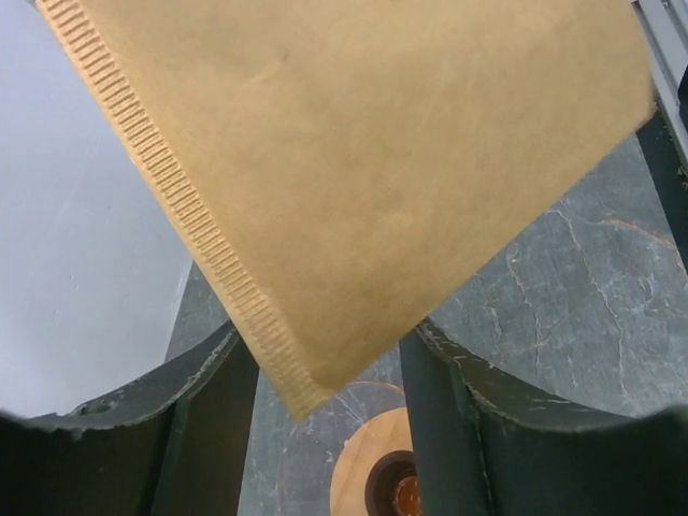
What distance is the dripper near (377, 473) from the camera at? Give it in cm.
34.1 cm.
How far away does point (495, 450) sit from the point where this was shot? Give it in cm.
6.2 cm.
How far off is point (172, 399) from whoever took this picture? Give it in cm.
7.7 cm.
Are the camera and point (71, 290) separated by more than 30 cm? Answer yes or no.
Yes.
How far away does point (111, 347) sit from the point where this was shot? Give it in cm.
67.7 cm.
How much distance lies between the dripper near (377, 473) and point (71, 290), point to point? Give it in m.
0.517 m.
